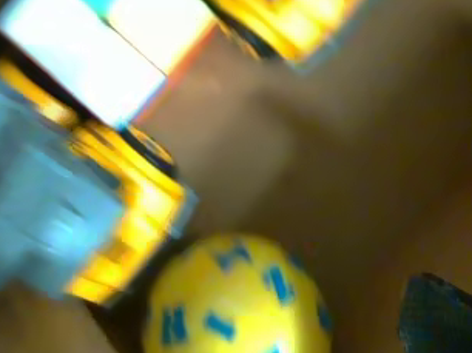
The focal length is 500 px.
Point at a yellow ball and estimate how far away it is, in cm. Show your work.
Pixel: (236, 319)
Opposite edges: (145, 317), (329, 317)
Span in pixels = 329 - 145 = 184 px
Actual span ≈ 6.1 cm
Depth = focal length × actual span / span in pixels = 500 × 6.1 / 184 = 16.6 cm
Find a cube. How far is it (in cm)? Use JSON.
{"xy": [102, 23], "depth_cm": 15.9}
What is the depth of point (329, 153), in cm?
20.6
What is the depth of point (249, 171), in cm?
20.8
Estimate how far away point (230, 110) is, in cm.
20.7
